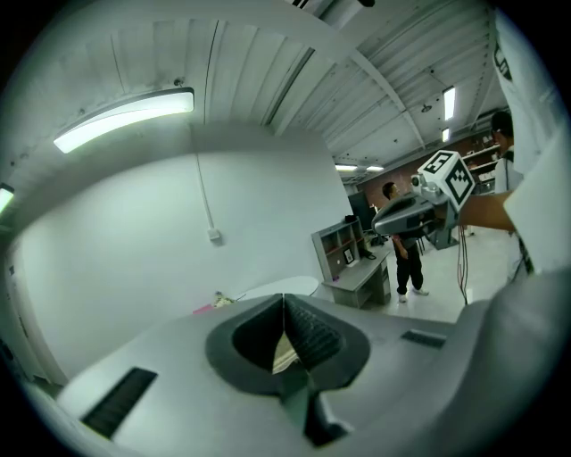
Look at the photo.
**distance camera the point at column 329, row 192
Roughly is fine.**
~1.8 m

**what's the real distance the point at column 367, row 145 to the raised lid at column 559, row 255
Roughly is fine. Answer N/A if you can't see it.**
N/A

